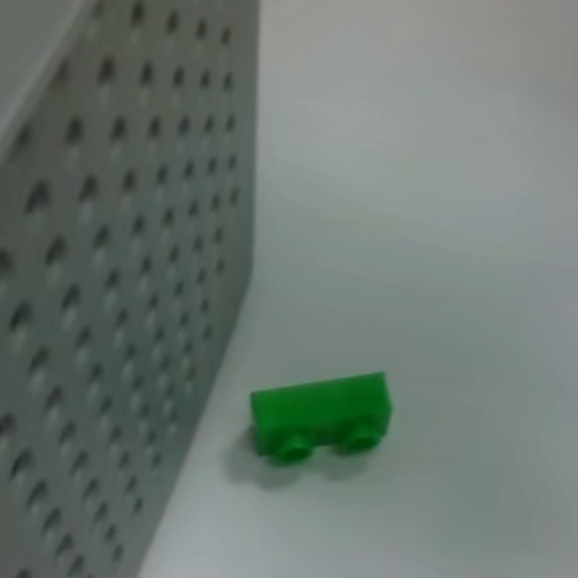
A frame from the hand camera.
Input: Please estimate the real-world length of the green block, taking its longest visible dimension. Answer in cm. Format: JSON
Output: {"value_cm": 3.1}
